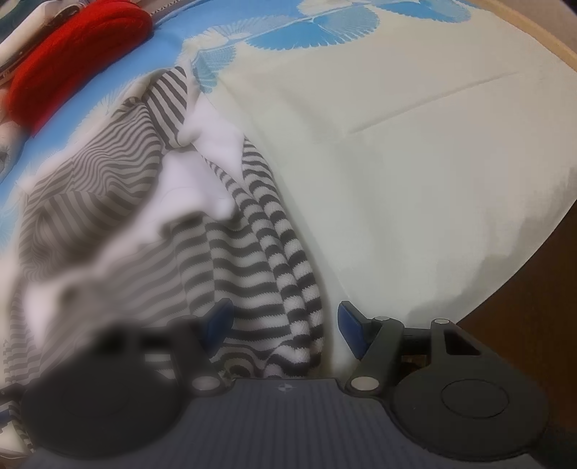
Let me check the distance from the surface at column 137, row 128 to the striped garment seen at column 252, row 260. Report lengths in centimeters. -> 27 cm
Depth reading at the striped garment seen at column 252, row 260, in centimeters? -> 19 cm
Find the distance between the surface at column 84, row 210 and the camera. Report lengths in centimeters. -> 22 cm
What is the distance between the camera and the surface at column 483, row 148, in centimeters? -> 20 cm
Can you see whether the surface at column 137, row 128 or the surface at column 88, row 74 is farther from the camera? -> the surface at column 88, row 74
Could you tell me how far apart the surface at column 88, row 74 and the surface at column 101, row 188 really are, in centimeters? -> 73 cm
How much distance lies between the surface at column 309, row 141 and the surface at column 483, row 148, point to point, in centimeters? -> 18 cm
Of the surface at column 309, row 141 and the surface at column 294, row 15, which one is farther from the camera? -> the surface at column 294, row 15
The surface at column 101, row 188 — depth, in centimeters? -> 27 cm
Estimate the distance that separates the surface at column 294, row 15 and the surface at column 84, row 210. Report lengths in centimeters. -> 53 cm
